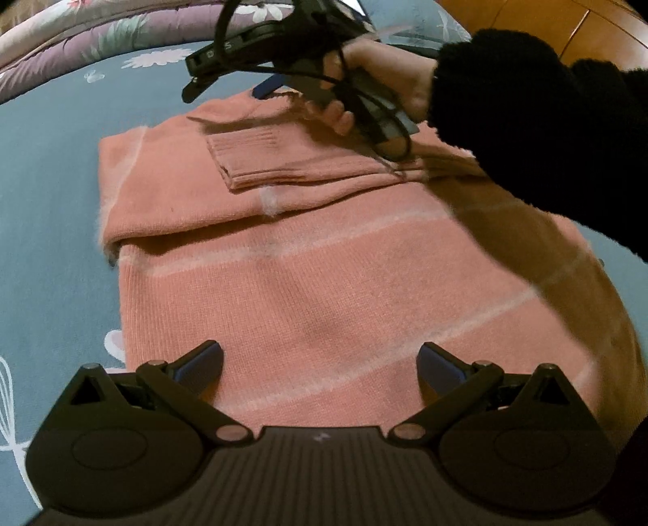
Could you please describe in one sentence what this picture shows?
A folded pinkish-orange knitted garment with pale stripes lies on a blue-grey patterned sheet, while a hand in a black fleecy sleeve holds a black gripper device over it and another black gripper is visible in the foreground.
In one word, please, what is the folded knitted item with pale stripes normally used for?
Wearing
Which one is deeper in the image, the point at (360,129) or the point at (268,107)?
the point at (268,107)
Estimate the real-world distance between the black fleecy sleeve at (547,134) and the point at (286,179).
192 mm
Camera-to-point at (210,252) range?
178 mm
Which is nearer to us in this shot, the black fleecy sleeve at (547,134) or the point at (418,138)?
the black fleecy sleeve at (547,134)
